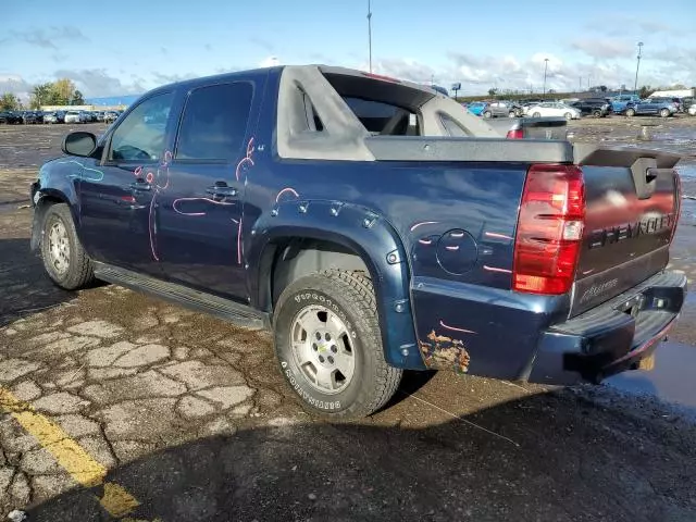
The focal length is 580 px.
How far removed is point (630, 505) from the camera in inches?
98.7

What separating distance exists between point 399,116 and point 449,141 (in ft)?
6.65

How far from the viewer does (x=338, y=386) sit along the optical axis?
3.14m

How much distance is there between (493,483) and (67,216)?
4.18m

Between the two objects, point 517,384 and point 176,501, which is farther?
point 517,384

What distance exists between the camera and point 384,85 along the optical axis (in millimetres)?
4121

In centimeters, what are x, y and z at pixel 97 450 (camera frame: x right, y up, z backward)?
(-123, -93, -285)

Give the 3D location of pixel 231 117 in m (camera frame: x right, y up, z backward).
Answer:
(-0.73, 0.89, -3.61)

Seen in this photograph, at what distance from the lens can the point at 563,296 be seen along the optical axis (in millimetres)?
2418

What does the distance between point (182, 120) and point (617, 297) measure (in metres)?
2.92

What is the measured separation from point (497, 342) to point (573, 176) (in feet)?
2.47

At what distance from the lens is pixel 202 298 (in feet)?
12.6

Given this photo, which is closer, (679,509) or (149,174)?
(679,509)

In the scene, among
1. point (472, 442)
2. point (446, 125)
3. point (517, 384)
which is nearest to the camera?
point (472, 442)

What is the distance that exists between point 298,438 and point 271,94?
1.94 metres

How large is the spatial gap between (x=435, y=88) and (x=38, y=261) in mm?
4694

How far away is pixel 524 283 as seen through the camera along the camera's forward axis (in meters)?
2.40

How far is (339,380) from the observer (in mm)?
3207

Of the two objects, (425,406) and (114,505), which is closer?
(114,505)

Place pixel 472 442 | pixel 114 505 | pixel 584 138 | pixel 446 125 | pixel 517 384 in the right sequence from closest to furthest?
pixel 114 505
pixel 472 442
pixel 517 384
pixel 446 125
pixel 584 138

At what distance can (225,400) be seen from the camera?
3.38 meters

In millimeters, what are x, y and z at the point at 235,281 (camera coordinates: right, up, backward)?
(-687, -123, -3545)

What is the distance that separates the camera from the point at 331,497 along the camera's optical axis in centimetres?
253
